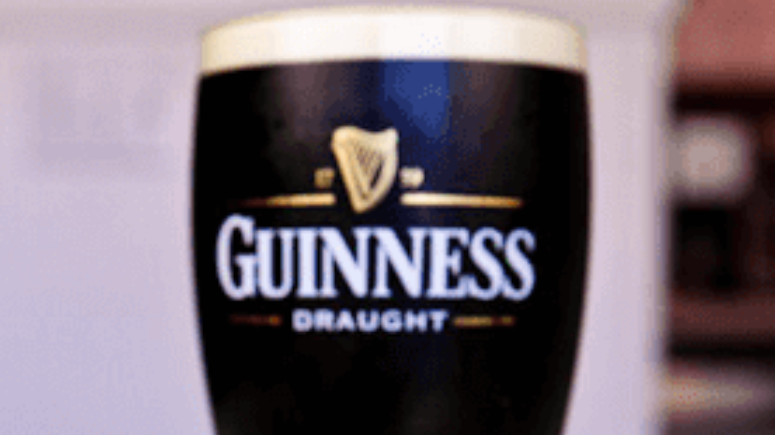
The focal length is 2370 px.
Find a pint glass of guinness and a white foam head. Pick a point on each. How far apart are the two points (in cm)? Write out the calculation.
Pint glass of guinness: pixel (391, 318), depth ≈ 48.8 cm
White foam head: pixel (394, 37), depth ≈ 48.8 cm
Gap across the image ≈ 5.8 cm
Depth gap = 48.8 − 48.8 = 0.0 cm
Total distance = √(gap across the image² + depth gap²) = √(5.8² + 0.0²) = 5.8 cm
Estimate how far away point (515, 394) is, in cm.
50.2
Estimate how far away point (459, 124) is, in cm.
48.8
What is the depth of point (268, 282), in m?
0.495
